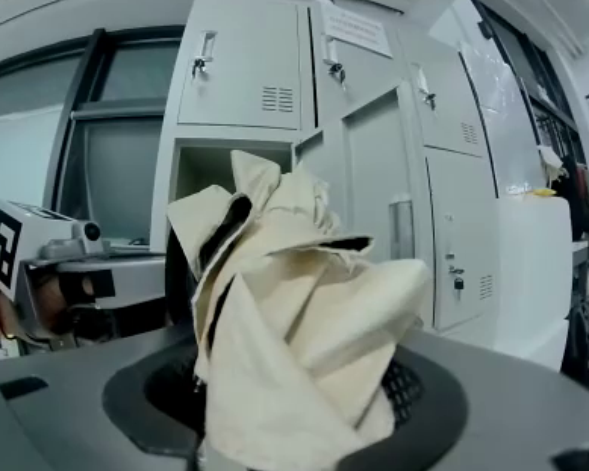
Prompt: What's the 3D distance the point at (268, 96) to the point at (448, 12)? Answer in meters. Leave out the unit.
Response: 1.948

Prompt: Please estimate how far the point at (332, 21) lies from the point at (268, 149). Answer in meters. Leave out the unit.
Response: 0.386

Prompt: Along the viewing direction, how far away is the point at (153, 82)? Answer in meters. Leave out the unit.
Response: 1.045

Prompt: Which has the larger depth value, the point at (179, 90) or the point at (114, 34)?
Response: point at (114, 34)

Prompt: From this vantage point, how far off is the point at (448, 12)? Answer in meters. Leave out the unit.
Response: 1.059

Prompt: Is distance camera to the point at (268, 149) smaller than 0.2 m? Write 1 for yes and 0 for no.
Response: 0

